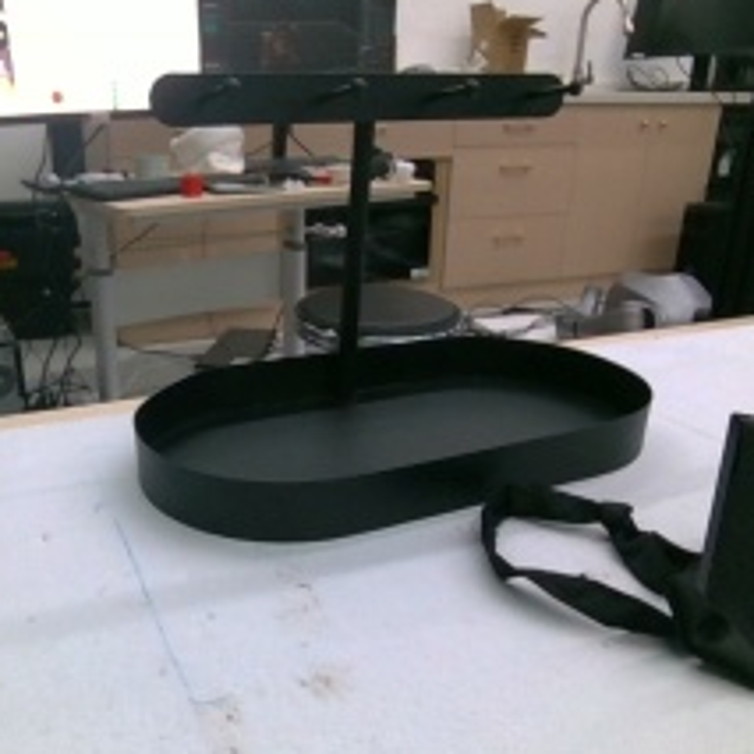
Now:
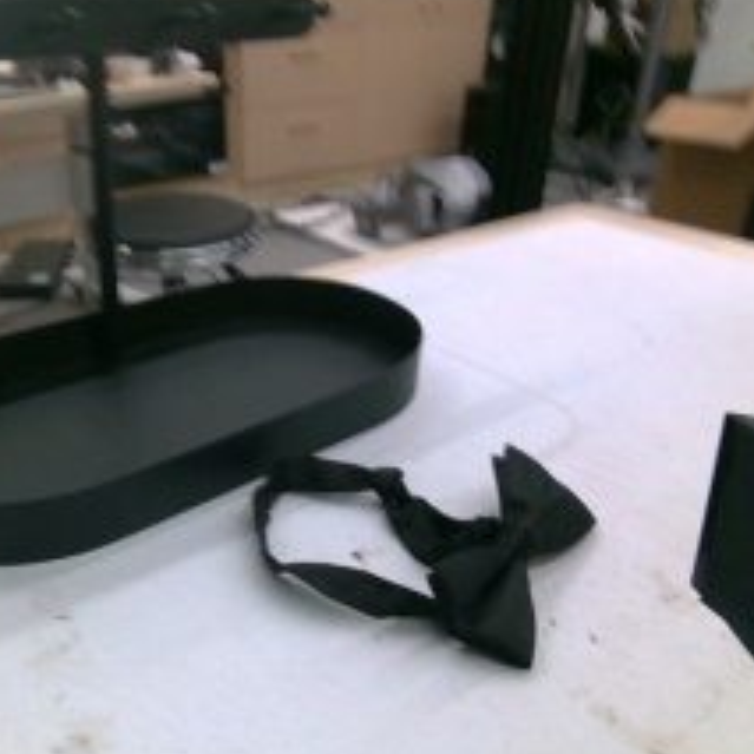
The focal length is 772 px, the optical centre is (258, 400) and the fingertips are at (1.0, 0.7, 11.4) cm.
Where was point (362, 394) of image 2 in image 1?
[587, 441]
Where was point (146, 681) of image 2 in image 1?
[382, 645]
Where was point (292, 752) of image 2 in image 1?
[522, 721]
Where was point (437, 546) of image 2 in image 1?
[670, 573]
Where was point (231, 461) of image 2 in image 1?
[459, 485]
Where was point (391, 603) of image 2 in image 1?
[622, 613]
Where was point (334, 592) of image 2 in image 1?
[565, 597]
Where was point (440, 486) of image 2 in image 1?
[670, 529]
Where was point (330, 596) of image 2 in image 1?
[561, 599]
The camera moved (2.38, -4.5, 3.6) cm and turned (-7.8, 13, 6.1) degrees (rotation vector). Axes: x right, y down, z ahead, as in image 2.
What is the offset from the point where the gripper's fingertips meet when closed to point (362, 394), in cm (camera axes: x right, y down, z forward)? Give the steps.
Match in image 1: (587, 441)
Lens distortion: small
With the camera's turn undone = (587, 441) rotated by (7.8, -13, -6.1) degrees = (393, 312)
Shift in y = 312 - 394 = -82 px
Pixels from centre = 312 - 400 = -88 px
Depth = (focal length · move down - pixels from centre · move ahead) / shift = (772 · (-4.5) - (-88) · 3.6) / (-82) = (-3474 - (-316.8)) / (-82) = -3157.2 / (-82) = 38.5 cm
Right of the camera = (x - centre x) · depth / focal length = (362 - 258) · 38.5 / 772 = 5.2 cm
Down from the camera = (y - centre y) · depth / focal length = (394 - 400) · 38.5 / 772 = -0.3 cm
Offset = (right, down, depth) - fingertips = (5.2, -0.3, 38.5) - (1.0, 0.7, 11.4) = (4.2, -1.0, 27.1) cm
Between the fingers? no
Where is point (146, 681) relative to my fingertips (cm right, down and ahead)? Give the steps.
Match in image 1: (382, 645)
Lens distortion: small
With the camera's turn undone = (382, 645) rotated by (7.8, -13, -6.1) degrees = (223, 526)
Shift in y = 526 - 681 = -155 px
Pixels from centre = 526 - 400 = 126 px
Depth = (focal length · move down - pixels from centre · move ahead) / shift = (772 · (-4.5) - 126 · 3.6) / (-155) = (-3474 - 453.6) / (-155) = -3927.6 / (-155) = 25.3 cm
Right of the camera = (x - centre x) · depth / focal length = (146 - 258) · 25.3 / 772 = -3.7 cm
Down from the camera = (y - centre y) · depth / focal length = (681 - 400) · 25.3 / 772 = 9.2 cm
Offset = (right, down, depth) - fingertips = (-3.7, 9.2, 25.3) - (1.0, 0.7, 11.4) = (-4.7, 8.5, 13.9) cm
Between the fingers? no
